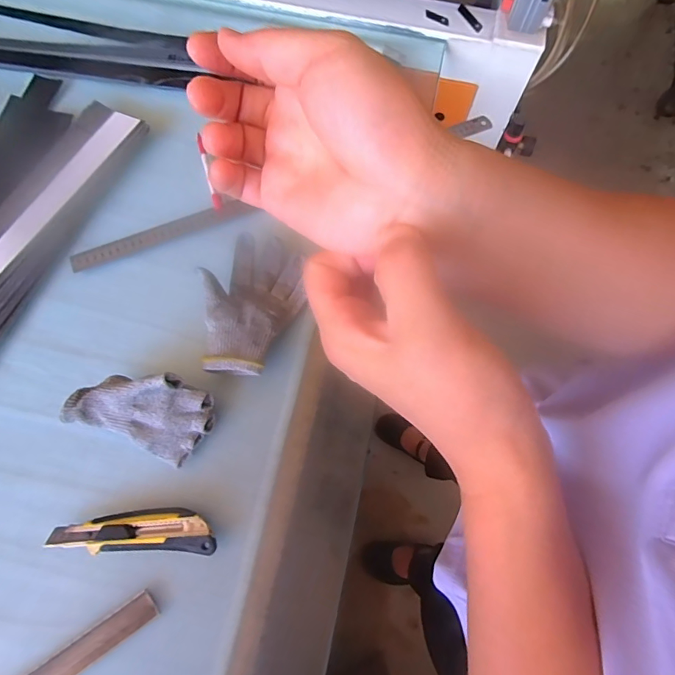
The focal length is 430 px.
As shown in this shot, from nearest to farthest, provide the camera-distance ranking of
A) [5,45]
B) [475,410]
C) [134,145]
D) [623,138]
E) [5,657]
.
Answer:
[475,410]
[5,657]
[134,145]
[5,45]
[623,138]

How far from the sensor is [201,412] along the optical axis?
47.4cm

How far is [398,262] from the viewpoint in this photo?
0.505 ft

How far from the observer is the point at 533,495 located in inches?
6.64

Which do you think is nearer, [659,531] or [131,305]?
[659,531]

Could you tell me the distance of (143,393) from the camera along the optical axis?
459mm

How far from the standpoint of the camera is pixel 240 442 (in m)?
0.493

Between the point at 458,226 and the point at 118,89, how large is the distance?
2.345ft

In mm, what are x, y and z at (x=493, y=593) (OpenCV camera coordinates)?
(67, 110, 186)

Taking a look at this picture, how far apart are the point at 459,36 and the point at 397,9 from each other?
0.116 m

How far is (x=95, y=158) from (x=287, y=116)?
54.0cm

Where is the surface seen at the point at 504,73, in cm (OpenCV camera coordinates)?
(29.4, -46.5, 76.2)

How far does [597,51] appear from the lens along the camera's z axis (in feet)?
5.869

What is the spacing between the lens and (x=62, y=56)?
70.3 centimetres

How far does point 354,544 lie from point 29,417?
96.0 cm

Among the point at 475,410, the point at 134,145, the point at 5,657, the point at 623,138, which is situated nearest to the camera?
the point at 475,410

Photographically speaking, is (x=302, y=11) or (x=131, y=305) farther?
(x=302, y=11)

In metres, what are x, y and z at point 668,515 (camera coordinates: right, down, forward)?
(0.142, 0.077, 0.186)

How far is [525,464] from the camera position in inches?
6.61

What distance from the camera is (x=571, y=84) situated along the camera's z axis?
1.703m

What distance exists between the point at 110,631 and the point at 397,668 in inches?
34.17

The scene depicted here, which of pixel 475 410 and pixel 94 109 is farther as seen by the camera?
pixel 94 109

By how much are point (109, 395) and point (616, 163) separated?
1998 millimetres
